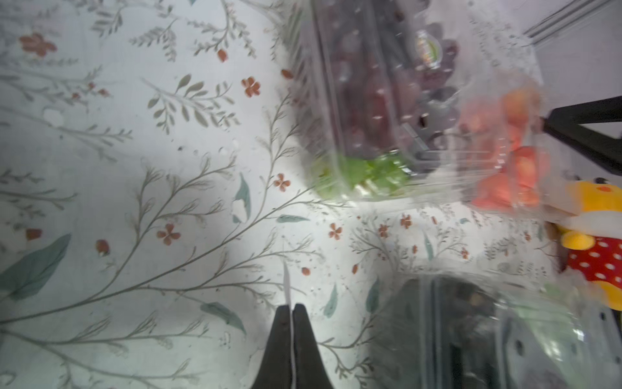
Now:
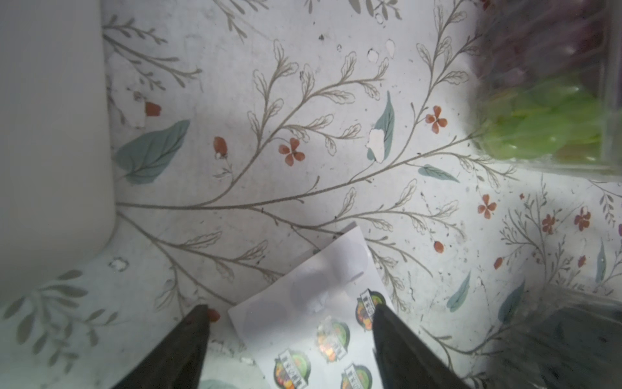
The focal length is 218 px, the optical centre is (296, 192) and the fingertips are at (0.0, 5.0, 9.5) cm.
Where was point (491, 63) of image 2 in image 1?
[307, 138]
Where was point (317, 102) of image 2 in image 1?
[184, 193]
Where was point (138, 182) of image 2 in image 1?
[22, 297]
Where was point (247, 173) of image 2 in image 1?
[130, 261]
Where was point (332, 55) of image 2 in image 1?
[191, 158]
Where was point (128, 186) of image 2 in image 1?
[12, 303]
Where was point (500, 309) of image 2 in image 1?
[366, 302]
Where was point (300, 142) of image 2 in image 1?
[174, 225]
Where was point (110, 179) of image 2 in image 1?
out of view
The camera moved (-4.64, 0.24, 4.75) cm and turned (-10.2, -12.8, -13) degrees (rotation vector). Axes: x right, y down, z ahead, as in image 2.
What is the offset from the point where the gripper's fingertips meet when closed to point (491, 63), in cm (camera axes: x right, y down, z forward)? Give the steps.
In image 1: (307, 138)
Lens distortion: small
Corrected for the turn = (307, 138) rotated by (10.2, 12.8, 13) degrees = (377, 101)
Shift in x = 377 − 491 = -114 px
Pixels from centre = 377 − 296 = 81 px
Depth = (focal length × move right − pixels from centre × move ahead) ÷ shift = (218 × (-4.64) − 81 × 4.75) ÷ (-114) = (-1011.52 − 384.75) ÷ (-114) = -1396.27 ÷ (-114) = 12.2 cm
Right of the camera ≈ 11.0 cm
Down from the camera ≈ -6.7 cm
Offset = (right, down, depth) − fingertips = (11.0, -6.7, 12.2) − (0.0, 5.0, 9.5) = (11.0, -11.7, 2.7) cm
Between the fingers? no
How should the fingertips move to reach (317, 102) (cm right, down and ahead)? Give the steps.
In image 1: (184, 193)
Lens distortion: small
Corrected for the turn = (184, 193) rotated by (10.2, 12.8, 13) degrees = (245, 137)
Shift in x = 245 − 317 = -72 px
Pixels from centre = 245 − 296 = -51 px
Depth = (focal length × move right − pixels from centre × move ahead) ÷ shift = (218 × (-4.64) − (-51) × 4.75) ÷ (-72) = (-1011.52 − (-242.25)) ÷ (-72) = -769.27 ÷ (-72) = 10.7 cm
Right of the camera ≈ 1.1 cm
Down from the camera ≈ -4.1 cm
Offset = (right, down, depth) − fingertips = (1.1, -4.1, 10.7) − (0.0, 5.0, 9.5) = (1.1, -9.1, 1.2) cm
Between the fingers? no
